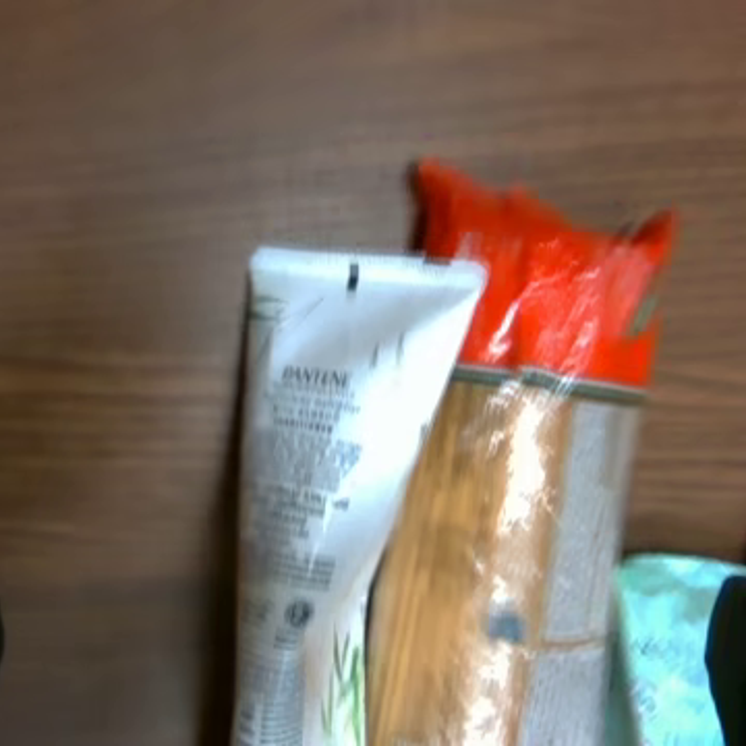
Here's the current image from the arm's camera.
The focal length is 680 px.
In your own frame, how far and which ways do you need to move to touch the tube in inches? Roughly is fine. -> Right 0 inches, up 0 inches, forward 4 inches
